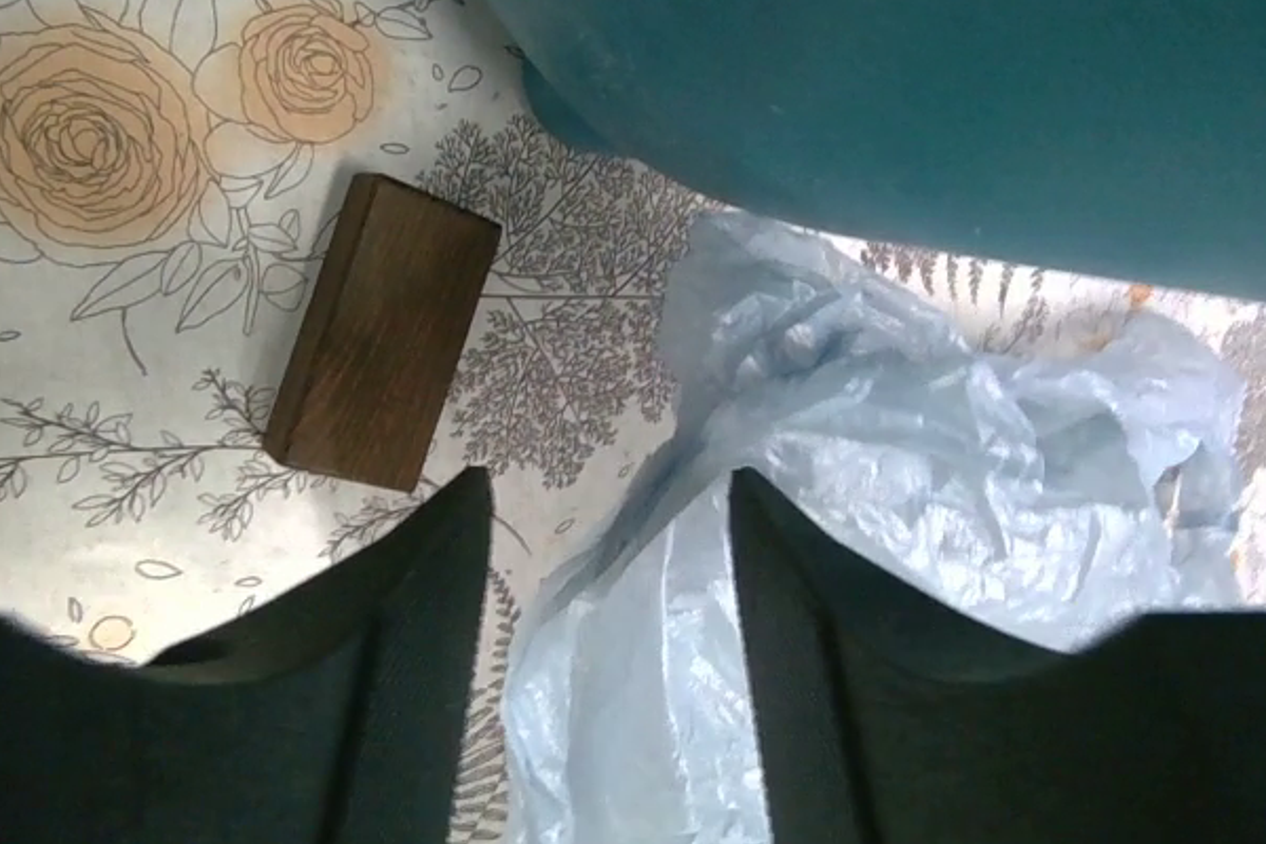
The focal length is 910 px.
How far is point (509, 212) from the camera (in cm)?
20.7
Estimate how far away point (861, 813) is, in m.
0.07
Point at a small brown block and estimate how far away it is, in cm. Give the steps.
Location: (414, 247)
Edge pixels: (334, 476), (430, 197)
Size in pixels = sqrt((430 - 334)^2 + (476 - 197)^2) = 295 px
Real size ≈ 5.9 cm
Distance = focal length * real size / size in pixels = 910 * 5.9 / 295 = 18.2 cm
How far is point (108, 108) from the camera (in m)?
0.16
